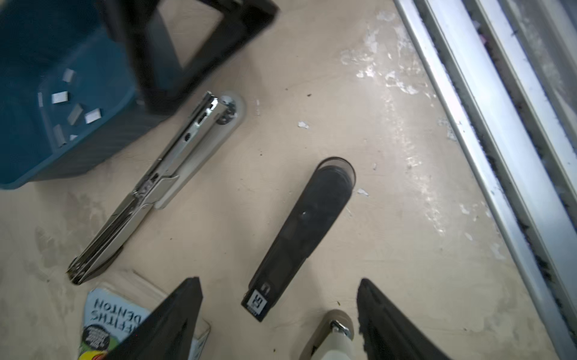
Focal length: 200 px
closest to cam between point column 412, row 150 and point column 250, row 347?
Answer:
Point column 412, row 150, it seems.
closest to cam between point column 119, row 66 and point column 154, row 182?
Answer:
Point column 154, row 182, it seems.
closest to cam between point column 422, row 80 and point column 134, row 162?
Answer:
Point column 422, row 80, it seems.
What distance is point column 361, row 78 from the camera at?
Answer:
It's roughly 182 mm from the lens.
Say how far point column 134, row 162 is from point column 154, row 182.
Answer:
roughly 67 mm
Quick check: how far is point column 119, row 66 from point column 422, row 80?
Answer:
Roughly 331 mm.
What is the true 3D distance from point column 250, row 347 to point column 361, row 78?
Answer:
Roughly 276 mm in a straight line.
